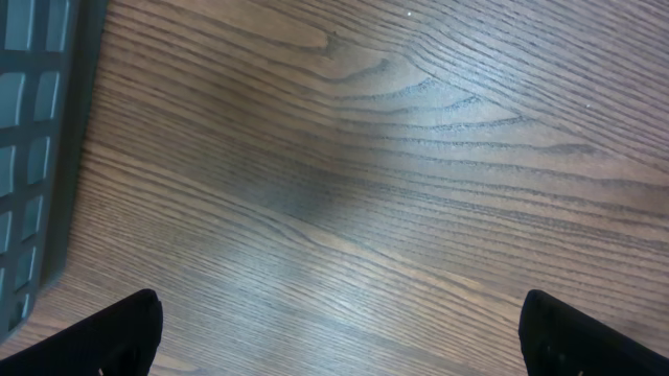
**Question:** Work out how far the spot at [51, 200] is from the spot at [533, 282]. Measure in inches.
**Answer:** It's about 13 in.

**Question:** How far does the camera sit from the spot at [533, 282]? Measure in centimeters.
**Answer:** I'd estimate 25 cm.

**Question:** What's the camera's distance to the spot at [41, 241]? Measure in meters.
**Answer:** Its depth is about 0.21 m.

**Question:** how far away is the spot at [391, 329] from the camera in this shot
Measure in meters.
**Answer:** 0.27 m from the camera.

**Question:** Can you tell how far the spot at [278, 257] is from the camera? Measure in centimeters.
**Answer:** It's about 25 cm away.

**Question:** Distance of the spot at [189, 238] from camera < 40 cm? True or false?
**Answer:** true

